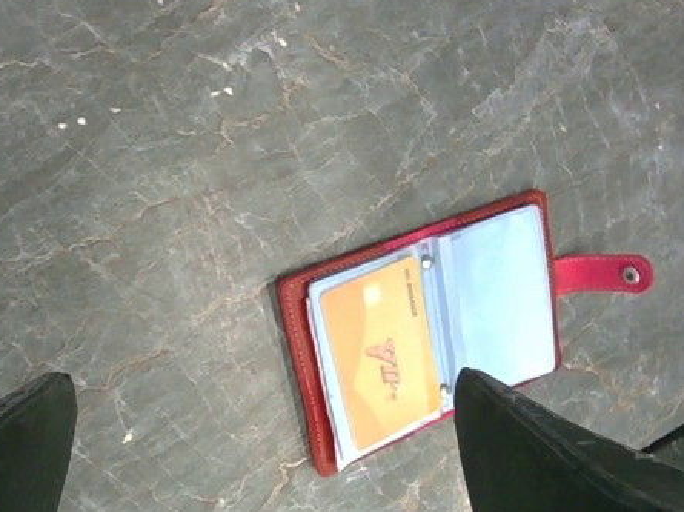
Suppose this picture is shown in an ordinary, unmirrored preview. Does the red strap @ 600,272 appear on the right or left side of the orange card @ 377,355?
right

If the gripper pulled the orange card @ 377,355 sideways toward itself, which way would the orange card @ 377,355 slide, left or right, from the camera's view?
left

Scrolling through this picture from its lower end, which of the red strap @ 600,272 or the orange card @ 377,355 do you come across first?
the orange card

